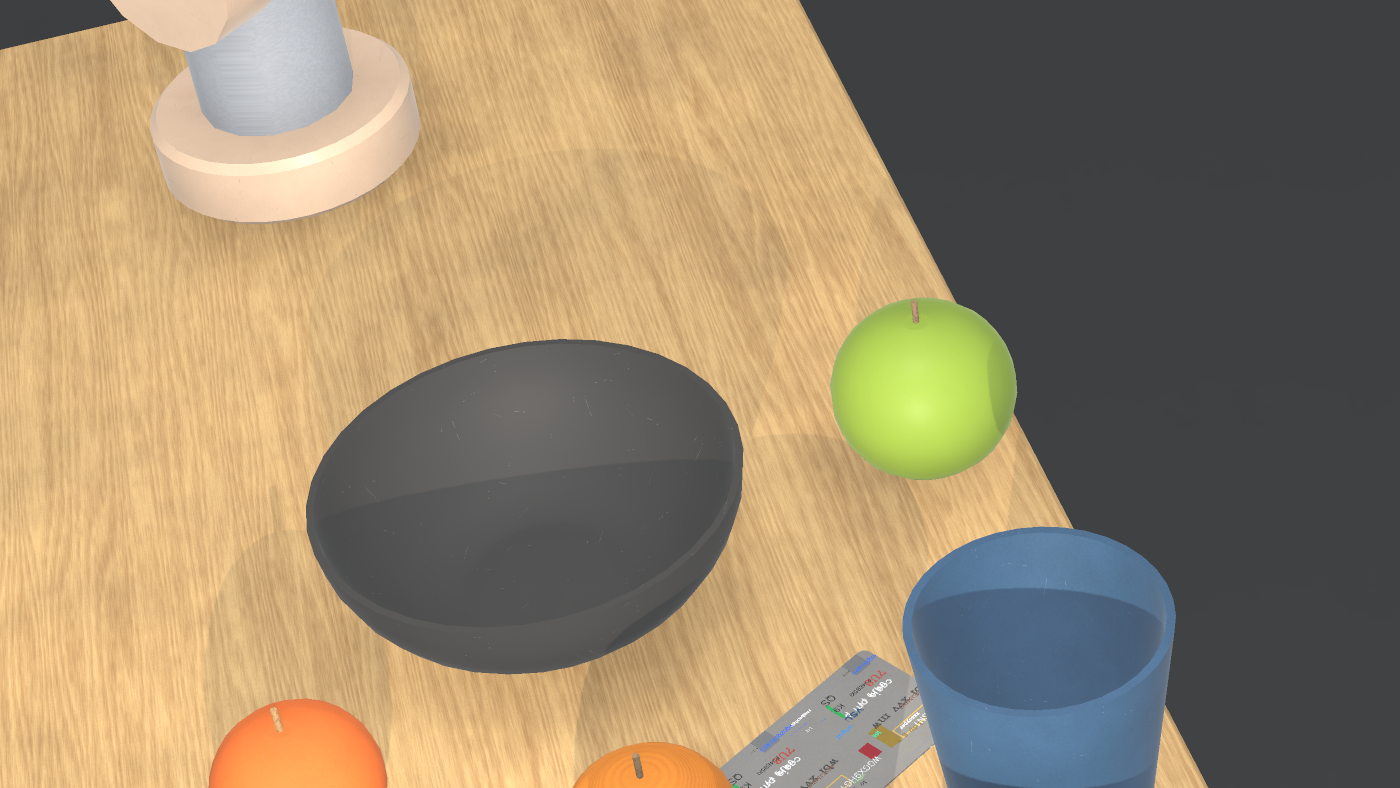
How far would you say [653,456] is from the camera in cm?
114.7

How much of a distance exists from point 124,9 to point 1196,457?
1380mm

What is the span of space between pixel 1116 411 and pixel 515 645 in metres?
1.577

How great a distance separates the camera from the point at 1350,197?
8.994ft

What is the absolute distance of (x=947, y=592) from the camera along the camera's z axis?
94.9cm

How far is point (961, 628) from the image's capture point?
3.150 ft

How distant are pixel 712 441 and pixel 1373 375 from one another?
153.5 cm

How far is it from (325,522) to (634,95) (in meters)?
0.372

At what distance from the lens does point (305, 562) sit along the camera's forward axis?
3.802 ft

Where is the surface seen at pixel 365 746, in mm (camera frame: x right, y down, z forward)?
(-119, 126, 1009)

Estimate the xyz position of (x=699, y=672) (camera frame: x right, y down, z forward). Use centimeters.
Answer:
(0.0, 10.6, 107.9)

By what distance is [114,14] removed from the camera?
10.955 ft

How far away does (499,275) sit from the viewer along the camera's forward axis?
4.251 ft

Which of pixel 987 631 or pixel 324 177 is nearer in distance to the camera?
pixel 987 631

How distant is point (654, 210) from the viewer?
131.9cm

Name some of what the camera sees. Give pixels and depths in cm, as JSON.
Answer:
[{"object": "card", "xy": [840, 733], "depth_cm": 104.3}]

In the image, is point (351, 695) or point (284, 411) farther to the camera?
point (284, 411)

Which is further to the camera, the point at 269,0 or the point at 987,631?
the point at 269,0
